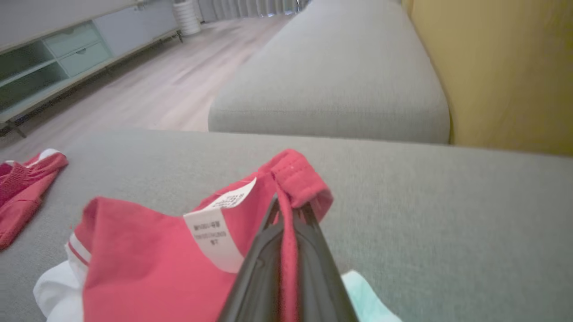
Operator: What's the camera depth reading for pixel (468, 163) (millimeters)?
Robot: The depth is 250 millimeters.
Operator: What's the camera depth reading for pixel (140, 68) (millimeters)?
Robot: The depth is 2145 millimeters.
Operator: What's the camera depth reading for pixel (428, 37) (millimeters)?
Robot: The depth is 681 millimeters.
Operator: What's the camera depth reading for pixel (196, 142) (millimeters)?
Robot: The depth is 363 millimeters.
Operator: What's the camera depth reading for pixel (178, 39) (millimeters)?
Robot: The depth is 2843 millimeters.
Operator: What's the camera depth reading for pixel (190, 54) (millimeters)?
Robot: The depth is 2217 millimeters.
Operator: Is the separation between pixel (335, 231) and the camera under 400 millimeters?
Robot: yes
